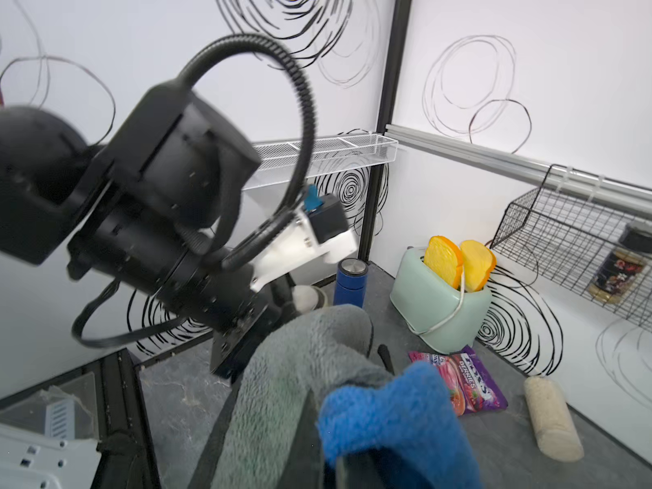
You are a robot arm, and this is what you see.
Q1. How far does the camera sit from pixel [100, 204], in centimetres? Reply in plain English.
A1. I'd say 16.6 cm.

Q2. Work out how far pixel [647, 204] is from pixel [541, 135]. [centimetres] Reply in plain English.
A2. About 19.2 cm, straight-line.

Q3. I'm wondering how far pixel [144, 197] is from pixel [408, 38]. [centimetres] Reply in plain English.
A3. About 76.6 cm.

Q4. Depth estimate for pixel [647, 204], please. [centimetres] Reply in plain English.
A4. 42.7 cm.

Q5. What's the 3D distance pixel [605, 228] to pixel [100, 204], in centimetres? Reply in plain English.
A5. roughly 69.9 cm

Q6. Between pixel [144, 197] and pixel [251, 249], which is at greater depth? Reply in plain English.
A6. Pixel [251, 249] is the farther one.

Q7. Going by depth from the camera, is pixel [605, 228] the nearer one relative to pixel [408, 38]?
A7. yes

